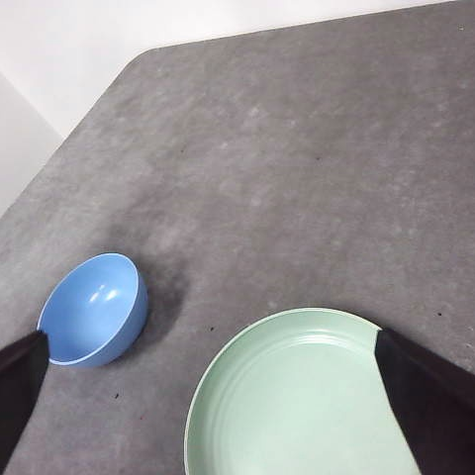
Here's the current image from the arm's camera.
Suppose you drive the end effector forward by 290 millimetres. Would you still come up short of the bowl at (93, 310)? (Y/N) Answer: Y
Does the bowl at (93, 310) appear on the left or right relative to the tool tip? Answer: left
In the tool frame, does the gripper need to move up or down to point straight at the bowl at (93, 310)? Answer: down
